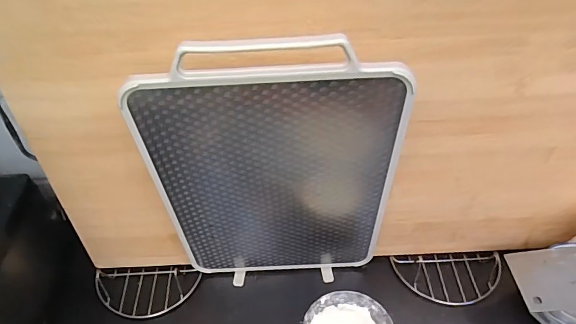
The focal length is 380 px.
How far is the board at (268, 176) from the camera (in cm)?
47.7
